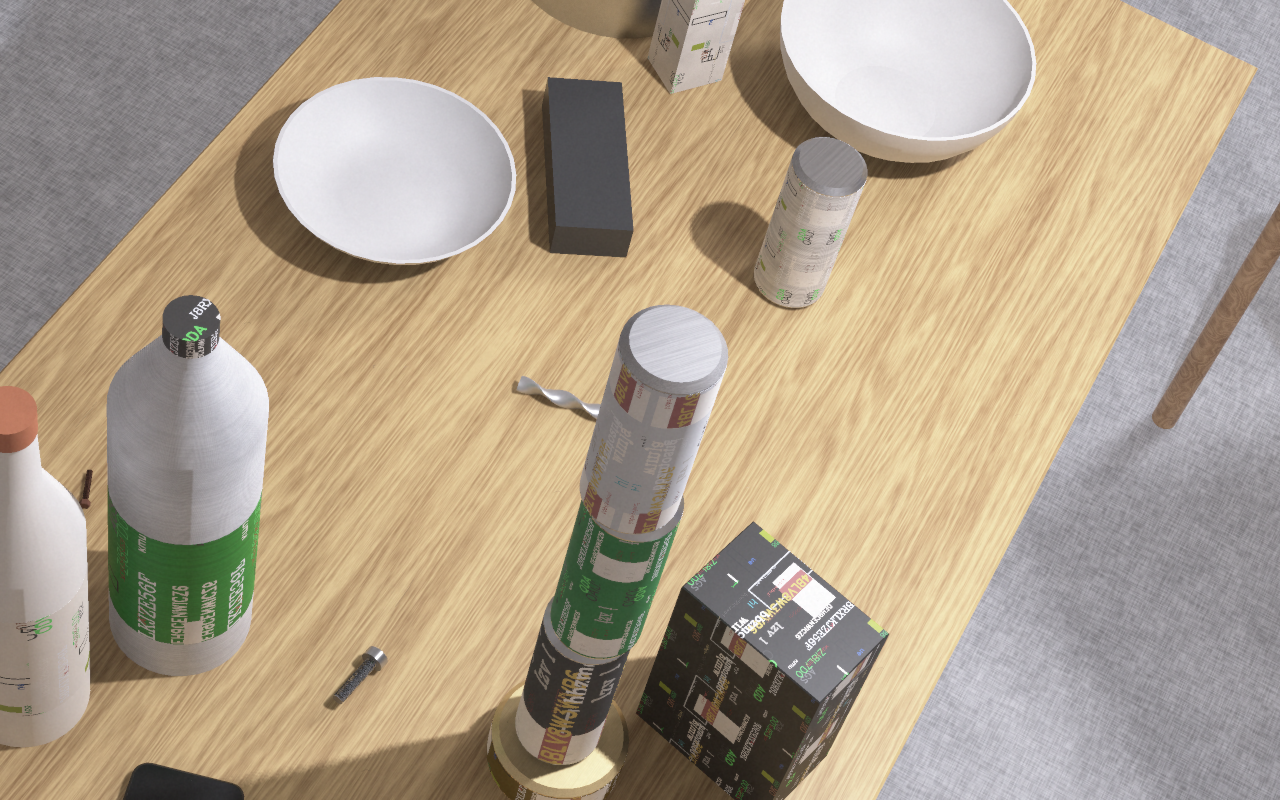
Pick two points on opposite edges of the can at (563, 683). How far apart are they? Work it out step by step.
Actual span: about 5.2 cm
Edges: (528, 672), (612, 700)
Span in the image = sqrt((612 - 528)^2 + (700 - 672)^2) = 89 px
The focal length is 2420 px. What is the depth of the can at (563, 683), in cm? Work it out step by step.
Depth = focal length * actual span / span in the image = 2420 * 5.2 / 89 = 141.4 cm
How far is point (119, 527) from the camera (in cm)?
138.3
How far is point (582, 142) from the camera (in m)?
1.761
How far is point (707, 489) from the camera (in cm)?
164.2
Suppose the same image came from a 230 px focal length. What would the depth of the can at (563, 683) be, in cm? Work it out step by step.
Depth = focal length * actual span / span in the image = 230 * 5.2 / 89 = 13.4 cm
